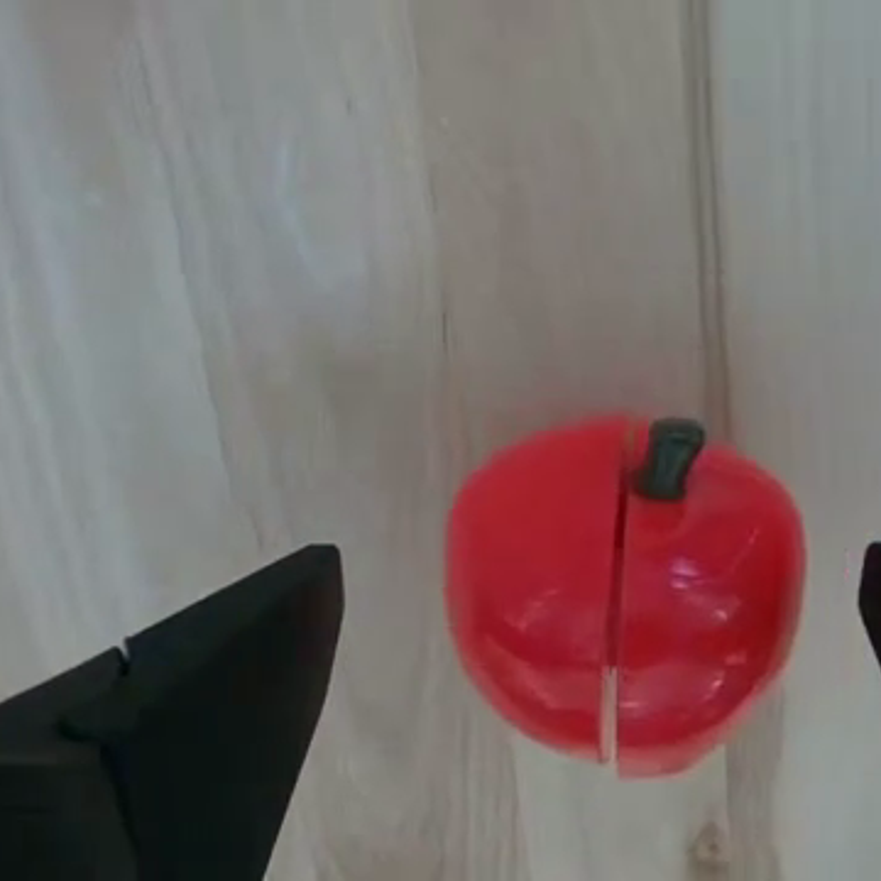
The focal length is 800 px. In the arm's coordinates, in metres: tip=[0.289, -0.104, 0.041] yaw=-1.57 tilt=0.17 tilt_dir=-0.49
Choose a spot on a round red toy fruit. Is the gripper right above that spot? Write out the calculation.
Round red toy fruit: at (625, 534)
Going straight down, the gripper lands at: (610, 586)
Offset right in the image ≈ 0.001 m
Offset up in the image ≈ 0.009 m
Image right, in the arm's axes = (cos(yaw), sin(yaw)) = (cos(-1.57), sin(-1.57)) = (0.001, -1.000)
Image up, in the arm's axes = (-sin(yaw), cos(yaw)) = (1.000, 0.001)
Move = offset right × image right + offset up × image up = 0.001 × (0.001, -1.000) + 0.009 × (1.000, 0.001) = (0.009, -0.001) m
Target = tip + move = (0.289, -0.104) + (0.009, -0.001) = (0.298, -0.105) m
Distance to move = √(0.009² + (-0.001)²) = 0.009 m
Lined up (within 0.02 m)? 0.009 < 0.02, so yes
